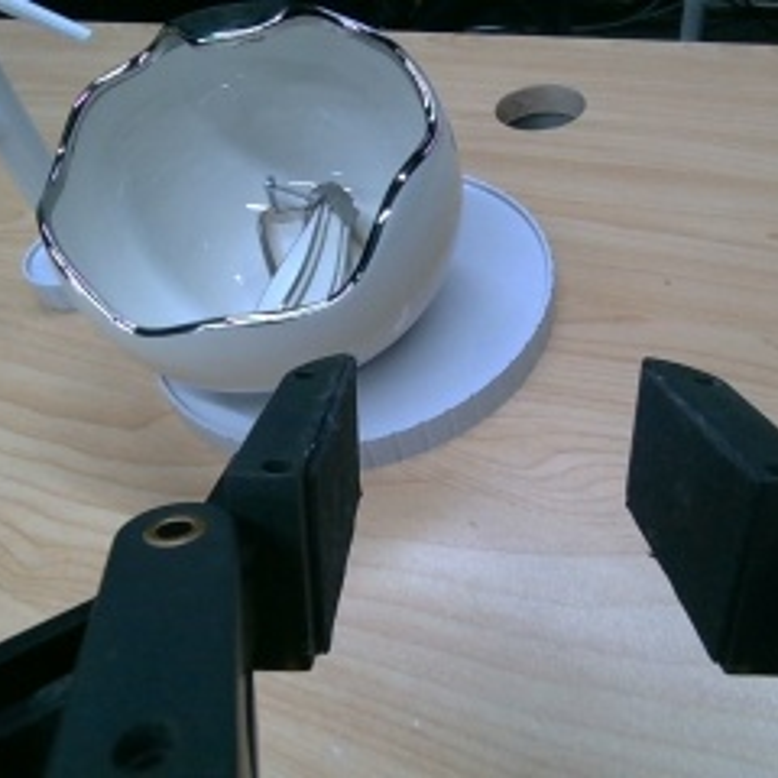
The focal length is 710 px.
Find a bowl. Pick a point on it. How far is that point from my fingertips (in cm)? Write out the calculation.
Where the fingertips would meet: pixel (494, 442), depth ≈ 11.2 cm
Bowl: pixel (247, 215), depth ≈ 28.7 cm
Ahead = object depth - fingertip depth = 28.7 - 11.2 = 17.5 cm
Right of the fingertips ≈ -8.6 cm
Down from the fingertips ≈ -8.0 cm
Straight-line distance = sqrt(ahead^2 + right^2 + down^2) = sqrt(17.5^2 + (-8.6)^2 + (-8.0)^2) = 21.1 cm
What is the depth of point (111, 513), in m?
0.251
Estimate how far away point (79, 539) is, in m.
0.246
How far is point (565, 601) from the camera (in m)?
0.206
